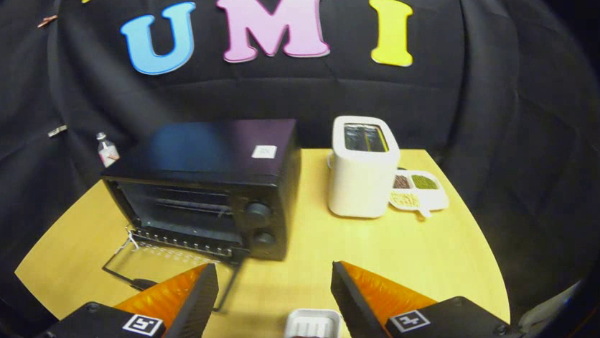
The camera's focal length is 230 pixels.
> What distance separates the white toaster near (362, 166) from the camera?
about 407 mm
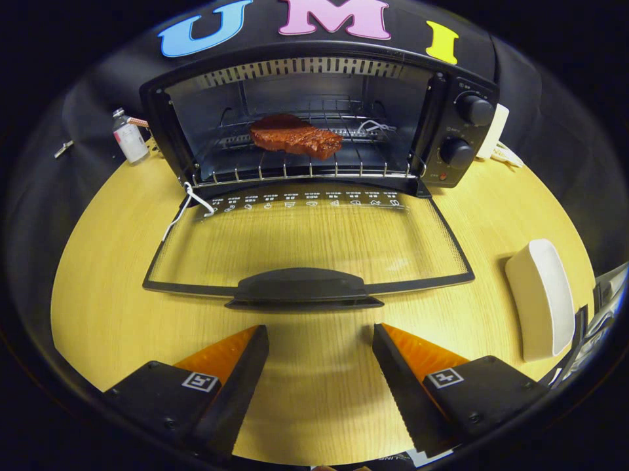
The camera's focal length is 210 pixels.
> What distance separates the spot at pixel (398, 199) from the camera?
about 234 mm
